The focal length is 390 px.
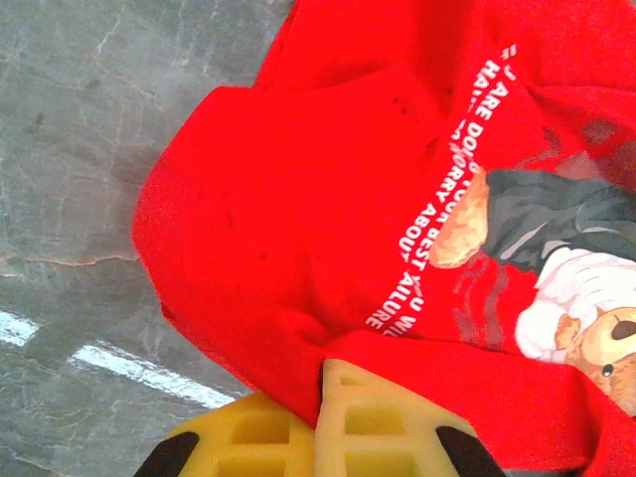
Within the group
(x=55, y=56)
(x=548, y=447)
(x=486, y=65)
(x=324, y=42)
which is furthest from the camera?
(x=548, y=447)

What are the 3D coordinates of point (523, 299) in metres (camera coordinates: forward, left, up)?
(0.253, -0.137, -0.039)

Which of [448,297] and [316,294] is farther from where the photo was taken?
[448,297]

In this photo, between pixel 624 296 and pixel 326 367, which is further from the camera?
pixel 624 296

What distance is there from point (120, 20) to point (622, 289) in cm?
34.4

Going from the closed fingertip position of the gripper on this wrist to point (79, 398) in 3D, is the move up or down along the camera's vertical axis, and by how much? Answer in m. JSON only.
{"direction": "down", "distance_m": 0.033}

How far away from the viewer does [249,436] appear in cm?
7.2

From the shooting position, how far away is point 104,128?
0.154 m

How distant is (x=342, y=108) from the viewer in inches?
6.81

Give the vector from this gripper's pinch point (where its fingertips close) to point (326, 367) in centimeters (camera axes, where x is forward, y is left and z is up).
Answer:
(-0.4, -0.2, 0.5)

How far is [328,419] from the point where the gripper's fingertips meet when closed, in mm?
27

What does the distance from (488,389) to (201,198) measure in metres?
0.195

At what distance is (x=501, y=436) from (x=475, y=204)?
145 millimetres

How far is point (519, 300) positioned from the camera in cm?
25.2

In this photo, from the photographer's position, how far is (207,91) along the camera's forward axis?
0.167m

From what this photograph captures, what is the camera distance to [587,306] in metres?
0.275

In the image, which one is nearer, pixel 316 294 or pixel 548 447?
pixel 316 294

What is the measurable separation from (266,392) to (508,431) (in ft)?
0.736

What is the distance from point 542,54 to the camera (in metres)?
0.210

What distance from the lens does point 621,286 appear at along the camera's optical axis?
0.276 metres

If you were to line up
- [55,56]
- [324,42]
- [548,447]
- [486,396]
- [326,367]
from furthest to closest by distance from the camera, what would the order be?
[548,447] → [486,396] → [324,42] → [55,56] → [326,367]

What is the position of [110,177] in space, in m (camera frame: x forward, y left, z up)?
(0.158, 0.082, 0.025)

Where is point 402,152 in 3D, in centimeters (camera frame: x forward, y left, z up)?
(19.0, -4.4, 4.2)

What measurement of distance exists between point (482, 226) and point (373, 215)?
2.96 inches

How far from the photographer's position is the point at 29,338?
6.11 inches

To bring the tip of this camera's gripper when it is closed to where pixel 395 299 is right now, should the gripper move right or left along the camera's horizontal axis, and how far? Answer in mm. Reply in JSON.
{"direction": "right", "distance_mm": 41}

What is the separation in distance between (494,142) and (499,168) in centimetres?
1.7
